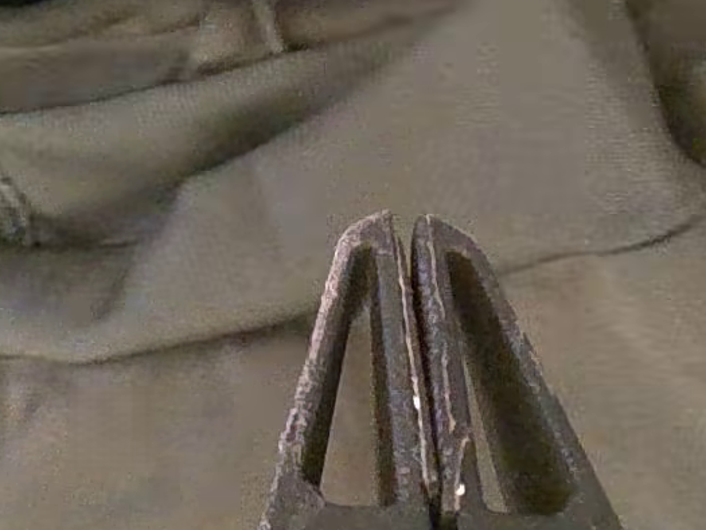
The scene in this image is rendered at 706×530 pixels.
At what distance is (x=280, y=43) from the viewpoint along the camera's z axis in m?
0.226

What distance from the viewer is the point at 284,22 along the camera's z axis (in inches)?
9.07

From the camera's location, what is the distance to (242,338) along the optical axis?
233 mm

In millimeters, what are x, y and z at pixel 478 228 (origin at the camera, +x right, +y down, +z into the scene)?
(27, -8, 188)

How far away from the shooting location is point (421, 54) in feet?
0.618

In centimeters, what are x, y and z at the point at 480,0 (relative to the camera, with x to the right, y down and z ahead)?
(2.6, -5.5, 18.1)

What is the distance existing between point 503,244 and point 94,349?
12.1 centimetres

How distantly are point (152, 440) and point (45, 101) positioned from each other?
11.0cm

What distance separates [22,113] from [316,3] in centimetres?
9.8

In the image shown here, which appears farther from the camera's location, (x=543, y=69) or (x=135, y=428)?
(x=135, y=428)

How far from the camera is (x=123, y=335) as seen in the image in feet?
0.772

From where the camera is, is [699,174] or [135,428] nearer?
[699,174]

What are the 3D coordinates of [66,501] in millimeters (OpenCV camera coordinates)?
(-86, 71, 257)

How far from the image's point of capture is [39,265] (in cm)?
27.4

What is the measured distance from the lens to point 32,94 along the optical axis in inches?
10.56

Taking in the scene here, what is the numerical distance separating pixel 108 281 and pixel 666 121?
0.155m

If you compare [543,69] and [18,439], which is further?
[18,439]

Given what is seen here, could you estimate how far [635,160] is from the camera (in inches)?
6.78

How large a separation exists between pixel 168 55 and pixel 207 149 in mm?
30

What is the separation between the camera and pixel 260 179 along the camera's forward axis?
0.212 metres

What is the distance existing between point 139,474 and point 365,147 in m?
0.119
